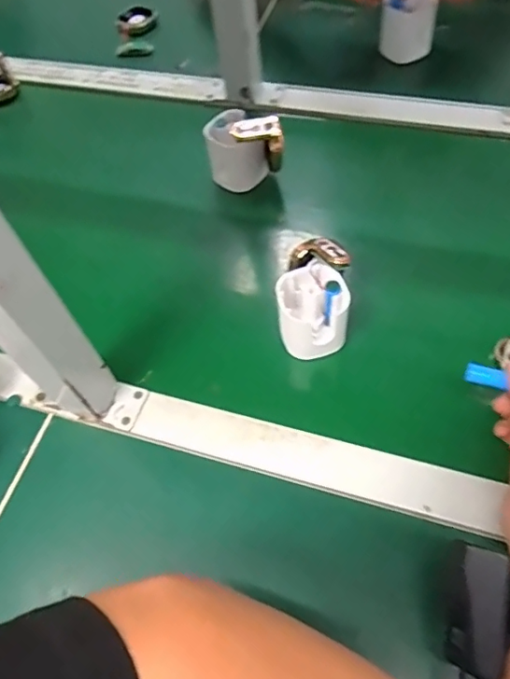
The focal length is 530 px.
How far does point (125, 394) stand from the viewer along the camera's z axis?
461mm

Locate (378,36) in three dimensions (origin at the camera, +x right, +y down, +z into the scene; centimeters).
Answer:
(16.3, -40.0, 69.3)

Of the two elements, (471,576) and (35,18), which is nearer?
(471,576)

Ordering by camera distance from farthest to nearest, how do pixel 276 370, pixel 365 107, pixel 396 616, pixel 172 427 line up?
1. pixel 365 107
2. pixel 276 370
3. pixel 172 427
4. pixel 396 616

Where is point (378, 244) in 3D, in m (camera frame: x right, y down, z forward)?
(0.134, -0.103, 0.571)

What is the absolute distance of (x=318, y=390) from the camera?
540mm

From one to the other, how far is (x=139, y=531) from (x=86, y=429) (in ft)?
0.32

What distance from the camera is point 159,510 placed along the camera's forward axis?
45.2cm

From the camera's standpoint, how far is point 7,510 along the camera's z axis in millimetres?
422

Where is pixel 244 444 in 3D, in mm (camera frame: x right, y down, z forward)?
(-9, 85, 424)

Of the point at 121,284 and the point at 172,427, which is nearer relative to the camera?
the point at 172,427

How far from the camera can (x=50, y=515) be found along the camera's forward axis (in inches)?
17.06

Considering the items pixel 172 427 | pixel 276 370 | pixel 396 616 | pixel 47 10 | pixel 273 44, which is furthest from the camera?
pixel 47 10

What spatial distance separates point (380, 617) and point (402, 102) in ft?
1.84

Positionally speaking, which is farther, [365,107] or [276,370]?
[365,107]

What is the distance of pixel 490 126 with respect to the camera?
620 millimetres

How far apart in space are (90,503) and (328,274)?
0.28 metres

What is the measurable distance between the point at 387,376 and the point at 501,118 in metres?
0.34

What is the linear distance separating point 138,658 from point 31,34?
1.24 m

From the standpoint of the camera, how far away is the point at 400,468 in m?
0.41

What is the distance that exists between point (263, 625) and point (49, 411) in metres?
0.29

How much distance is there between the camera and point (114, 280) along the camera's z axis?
558mm

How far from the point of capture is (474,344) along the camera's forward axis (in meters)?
0.55
